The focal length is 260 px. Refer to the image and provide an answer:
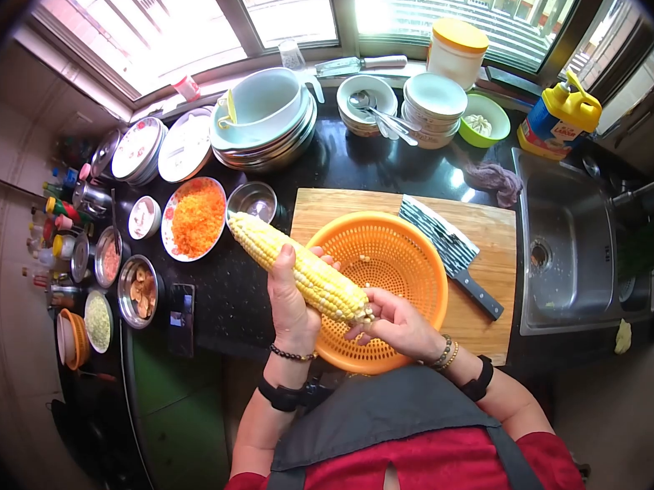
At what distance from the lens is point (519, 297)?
39.5 cm

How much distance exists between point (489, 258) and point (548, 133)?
1.062 ft

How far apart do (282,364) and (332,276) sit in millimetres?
121

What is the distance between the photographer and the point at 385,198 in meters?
0.455

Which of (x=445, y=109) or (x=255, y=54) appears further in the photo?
(x=255, y=54)

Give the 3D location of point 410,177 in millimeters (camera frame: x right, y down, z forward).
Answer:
(199, -162, 572)

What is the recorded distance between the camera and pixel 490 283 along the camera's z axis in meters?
0.396

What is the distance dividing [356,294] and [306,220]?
220 mm

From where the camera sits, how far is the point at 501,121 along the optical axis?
40.2 cm

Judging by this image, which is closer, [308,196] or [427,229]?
[427,229]

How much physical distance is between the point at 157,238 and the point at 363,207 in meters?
0.505

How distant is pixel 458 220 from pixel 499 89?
32.4cm

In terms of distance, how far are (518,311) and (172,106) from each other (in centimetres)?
96.3

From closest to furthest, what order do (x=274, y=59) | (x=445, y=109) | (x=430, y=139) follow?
(x=445, y=109)
(x=430, y=139)
(x=274, y=59)

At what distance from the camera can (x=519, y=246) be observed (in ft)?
1.362

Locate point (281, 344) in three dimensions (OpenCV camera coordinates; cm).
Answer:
(-5.4, 11.4, 27.6)

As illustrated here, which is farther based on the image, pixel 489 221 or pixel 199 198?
pixel 199 198

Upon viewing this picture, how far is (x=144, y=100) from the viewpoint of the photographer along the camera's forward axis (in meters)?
0.532

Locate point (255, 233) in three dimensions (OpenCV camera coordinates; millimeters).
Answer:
(-85, -15, 295)

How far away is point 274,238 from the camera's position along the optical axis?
297mm

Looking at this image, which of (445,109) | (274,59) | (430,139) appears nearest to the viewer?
(445,109)

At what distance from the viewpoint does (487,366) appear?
0.254 metres

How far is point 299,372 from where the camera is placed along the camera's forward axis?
0.280 metres
